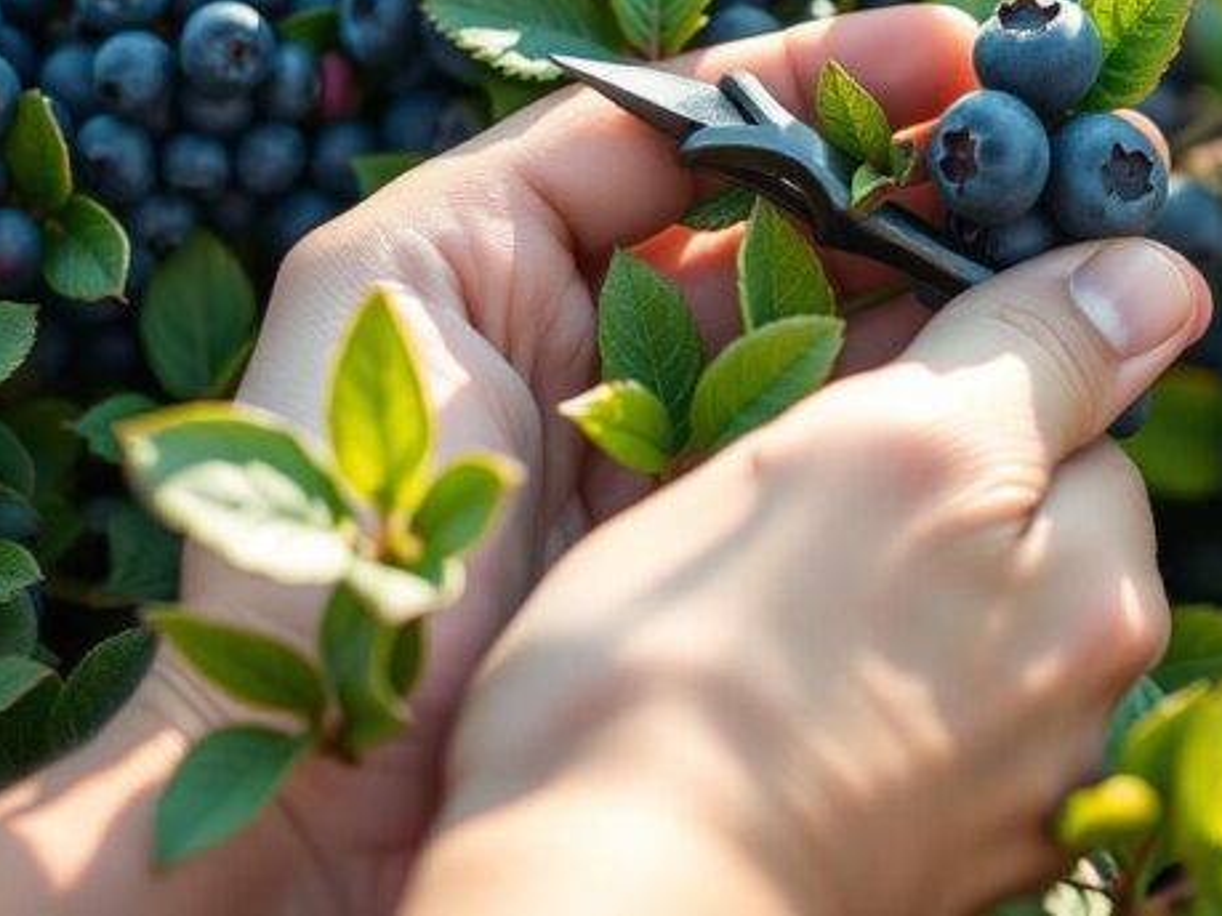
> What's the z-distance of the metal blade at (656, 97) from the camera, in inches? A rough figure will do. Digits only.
19
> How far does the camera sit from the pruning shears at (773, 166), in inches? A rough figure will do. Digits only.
19
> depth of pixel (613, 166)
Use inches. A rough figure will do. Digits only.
19
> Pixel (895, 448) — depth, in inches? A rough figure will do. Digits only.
17
